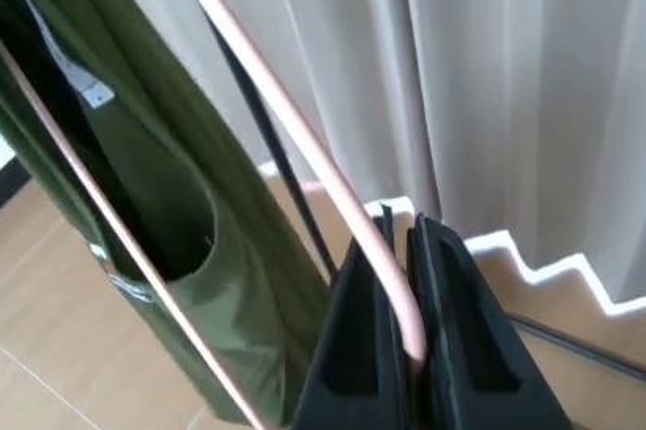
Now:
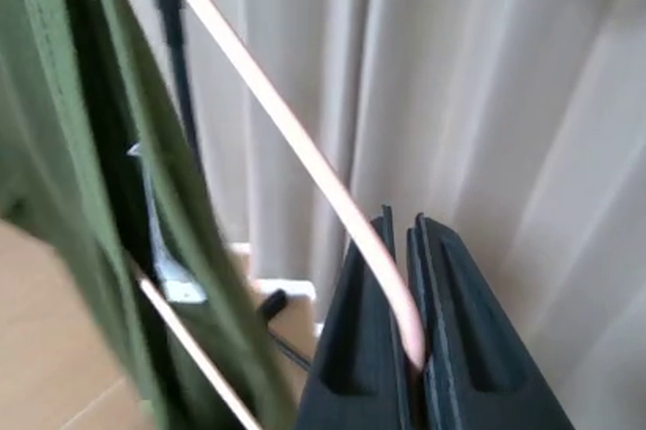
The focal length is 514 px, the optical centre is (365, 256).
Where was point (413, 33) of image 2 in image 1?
out of view
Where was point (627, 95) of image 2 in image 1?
out of view
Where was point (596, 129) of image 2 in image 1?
out of view
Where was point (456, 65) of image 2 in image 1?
out of view
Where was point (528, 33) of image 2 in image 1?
out of view
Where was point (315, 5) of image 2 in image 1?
out of view
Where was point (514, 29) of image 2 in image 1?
out of view
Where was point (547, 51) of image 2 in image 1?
out of view
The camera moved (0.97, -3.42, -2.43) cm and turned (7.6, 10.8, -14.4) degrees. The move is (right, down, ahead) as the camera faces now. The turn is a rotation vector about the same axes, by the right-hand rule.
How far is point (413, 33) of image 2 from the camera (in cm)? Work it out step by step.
In image 1: out of view, so can't triangulate
Depth by eye ≈ 60.5 cm
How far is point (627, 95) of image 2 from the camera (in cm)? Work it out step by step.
In image 1: out of view, so can't triangulate
Depth by eye ≈ 57.2 cm
